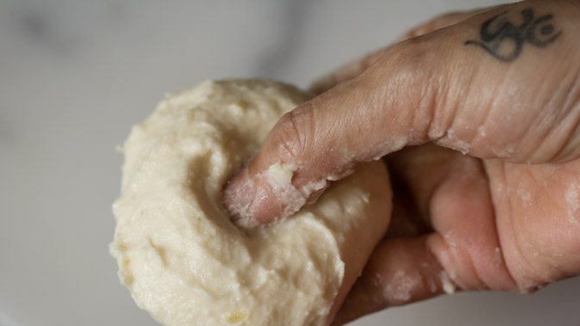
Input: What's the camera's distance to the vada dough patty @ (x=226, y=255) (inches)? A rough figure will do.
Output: 10 inches
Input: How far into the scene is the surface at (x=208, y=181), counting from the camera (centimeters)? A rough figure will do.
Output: 25 centimeters
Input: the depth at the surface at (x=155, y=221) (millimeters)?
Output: 247 millimeters
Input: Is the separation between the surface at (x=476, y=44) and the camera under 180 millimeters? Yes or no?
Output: no
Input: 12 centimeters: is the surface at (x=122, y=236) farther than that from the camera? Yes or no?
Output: yes
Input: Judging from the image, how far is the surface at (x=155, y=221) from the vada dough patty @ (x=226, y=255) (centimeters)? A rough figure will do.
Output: 2 centimeters
